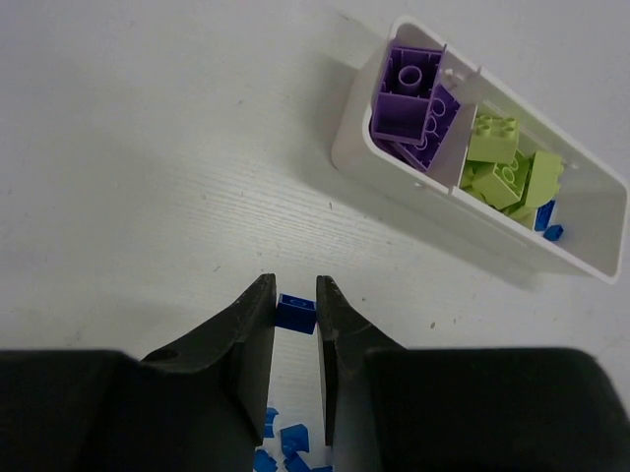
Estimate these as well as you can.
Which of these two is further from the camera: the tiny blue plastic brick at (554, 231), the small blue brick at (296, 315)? the tiny blue plastic brick
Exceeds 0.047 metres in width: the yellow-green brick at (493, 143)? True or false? false
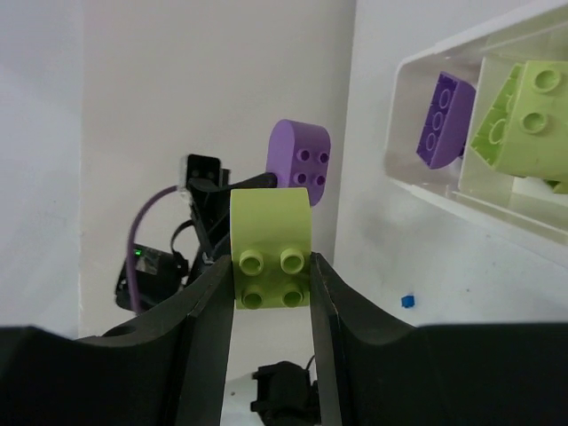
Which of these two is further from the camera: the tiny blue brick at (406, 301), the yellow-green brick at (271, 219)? the tiny blue brick
